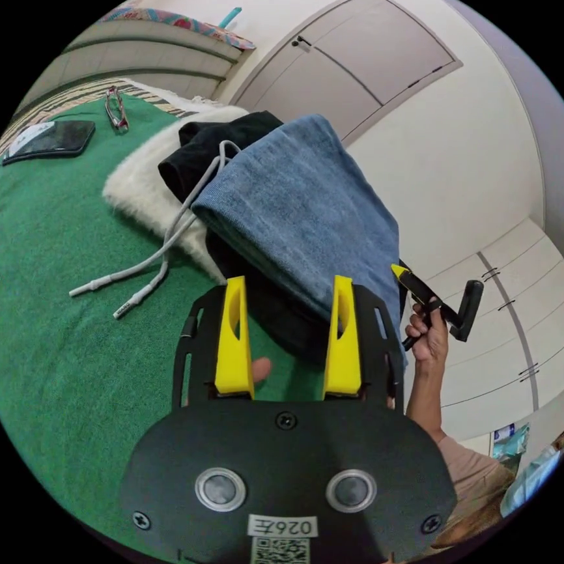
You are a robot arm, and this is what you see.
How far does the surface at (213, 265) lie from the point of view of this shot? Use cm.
about 20.7 cm
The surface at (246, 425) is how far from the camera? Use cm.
about 4.5 cm
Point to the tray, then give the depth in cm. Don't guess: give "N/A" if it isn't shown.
N/A
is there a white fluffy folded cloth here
yes
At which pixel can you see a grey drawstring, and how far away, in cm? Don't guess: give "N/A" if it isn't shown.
(167, 242), 17.2 cm
